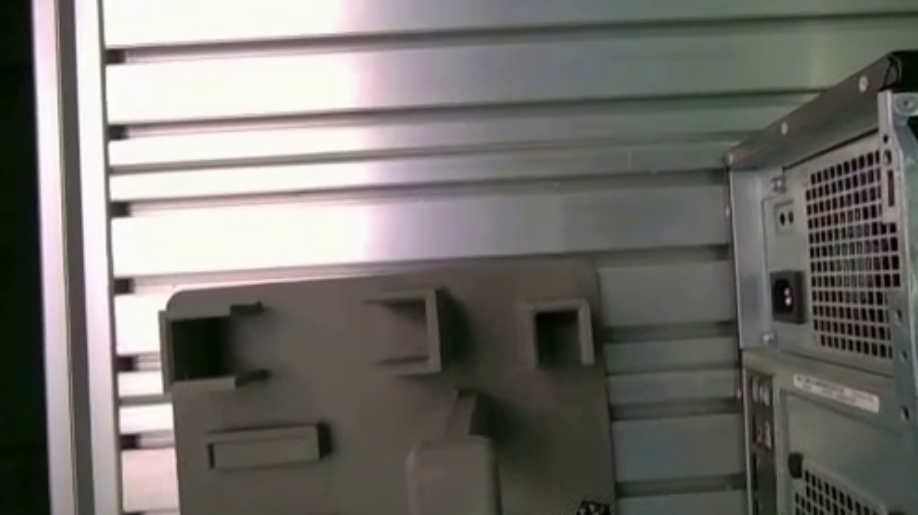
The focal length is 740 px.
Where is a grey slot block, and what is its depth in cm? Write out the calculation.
Pixel: (281, 447)
Opposite edges: (208, 453), (319, 443)
Size in pixels = sqrt((319 - 208)**2 + (453 - 443)**2) = 111 px
Actual size ~ 5.5 cm
Distance = focal length * actual size / size in pixels = 740 * 5.5 / 111 = 36.7 cm
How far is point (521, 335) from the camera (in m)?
0.373
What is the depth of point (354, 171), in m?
0.381
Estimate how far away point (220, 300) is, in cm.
35.2
